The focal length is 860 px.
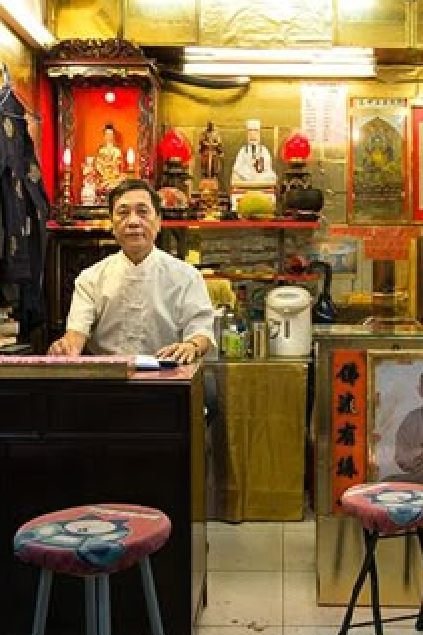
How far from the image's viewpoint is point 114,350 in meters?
4.41

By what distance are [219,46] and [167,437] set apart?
4.20 m

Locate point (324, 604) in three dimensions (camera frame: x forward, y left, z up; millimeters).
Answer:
(4152, -539, -1346)

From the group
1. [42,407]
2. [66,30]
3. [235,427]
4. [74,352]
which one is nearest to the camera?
[42,407]

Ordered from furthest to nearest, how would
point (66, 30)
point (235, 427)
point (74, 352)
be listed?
point (66, 30) > point (235, 427) > point (74, 352)

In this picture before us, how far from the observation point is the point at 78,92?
679 centimetres

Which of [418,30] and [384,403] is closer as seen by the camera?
[384,403]

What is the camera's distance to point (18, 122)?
544 cm

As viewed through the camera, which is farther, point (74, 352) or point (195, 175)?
point (195, 175)

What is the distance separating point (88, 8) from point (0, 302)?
270cm

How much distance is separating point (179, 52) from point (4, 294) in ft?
8.59

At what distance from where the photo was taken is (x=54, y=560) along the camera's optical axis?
8.36 feet

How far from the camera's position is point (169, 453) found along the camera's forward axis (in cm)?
350

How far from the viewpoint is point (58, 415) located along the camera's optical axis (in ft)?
11.6

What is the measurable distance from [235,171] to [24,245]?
80.9 inches

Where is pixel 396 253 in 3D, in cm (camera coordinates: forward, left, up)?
(706, -153, 54)

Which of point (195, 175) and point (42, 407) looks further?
point (195, 175)

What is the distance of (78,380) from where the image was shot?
3500 millimetres

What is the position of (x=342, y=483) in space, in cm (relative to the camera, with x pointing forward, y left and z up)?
(404, -61, -76)

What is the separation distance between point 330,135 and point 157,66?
1.52 meters

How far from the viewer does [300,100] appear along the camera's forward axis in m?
7.05

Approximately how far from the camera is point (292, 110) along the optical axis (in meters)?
7.07

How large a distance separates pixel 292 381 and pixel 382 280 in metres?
1.73
